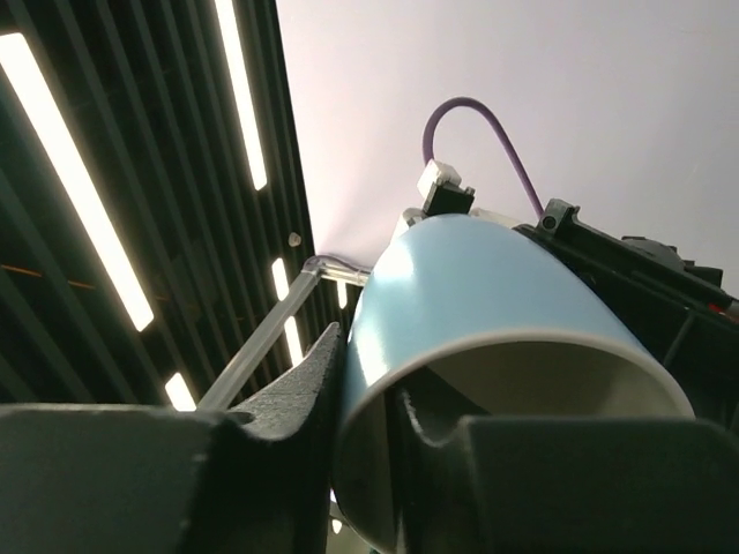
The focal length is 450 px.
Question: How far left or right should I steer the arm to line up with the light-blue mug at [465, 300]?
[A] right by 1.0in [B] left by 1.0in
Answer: A

